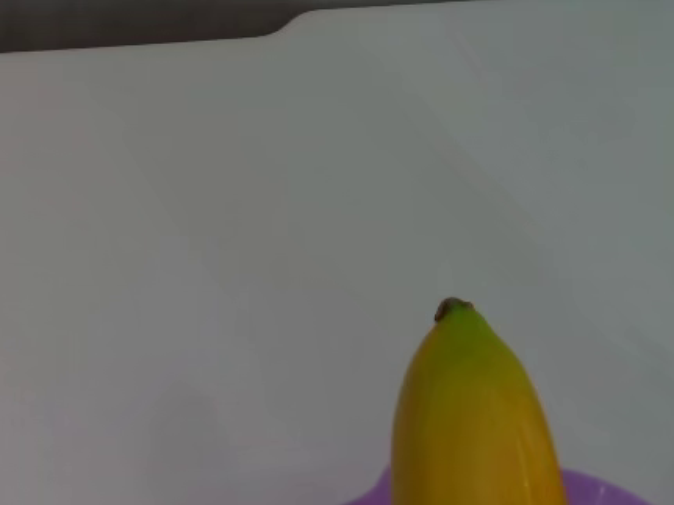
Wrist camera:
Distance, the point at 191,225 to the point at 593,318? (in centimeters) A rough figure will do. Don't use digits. nineteen centimetres
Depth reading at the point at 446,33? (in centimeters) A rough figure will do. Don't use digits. sixty-one centimetres
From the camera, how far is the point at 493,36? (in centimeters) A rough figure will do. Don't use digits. sixty-three centimetres
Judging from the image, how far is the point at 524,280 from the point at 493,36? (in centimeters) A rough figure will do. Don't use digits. twenty-three centimetres
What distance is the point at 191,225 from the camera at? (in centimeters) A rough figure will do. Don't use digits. forty-two centimetres
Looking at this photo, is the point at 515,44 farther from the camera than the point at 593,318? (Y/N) Y
